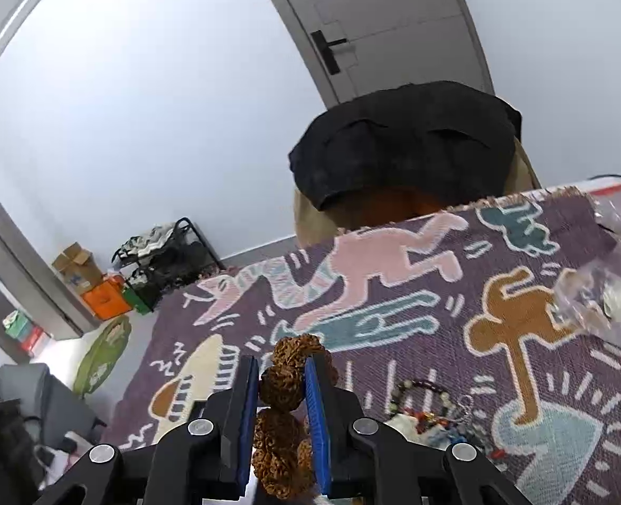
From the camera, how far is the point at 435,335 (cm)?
33.0 centimetres
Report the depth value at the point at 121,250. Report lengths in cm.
187.9 centimetres
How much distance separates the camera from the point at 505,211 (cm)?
41.5 centimetres
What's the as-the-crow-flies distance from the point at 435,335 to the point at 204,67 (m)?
1.643 metres
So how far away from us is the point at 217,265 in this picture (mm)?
2110 millimetres
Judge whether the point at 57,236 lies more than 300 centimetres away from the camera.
no
